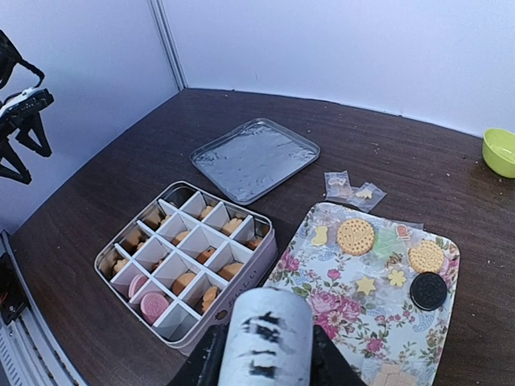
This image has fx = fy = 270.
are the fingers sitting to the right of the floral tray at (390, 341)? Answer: No
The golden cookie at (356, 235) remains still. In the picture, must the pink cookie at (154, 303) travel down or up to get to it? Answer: up
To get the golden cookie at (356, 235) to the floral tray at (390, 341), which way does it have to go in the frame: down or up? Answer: down
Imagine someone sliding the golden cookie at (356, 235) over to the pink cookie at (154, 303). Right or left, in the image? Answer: left
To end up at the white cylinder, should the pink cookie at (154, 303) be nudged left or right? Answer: right
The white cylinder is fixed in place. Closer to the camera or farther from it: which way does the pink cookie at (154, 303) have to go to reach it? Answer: closer
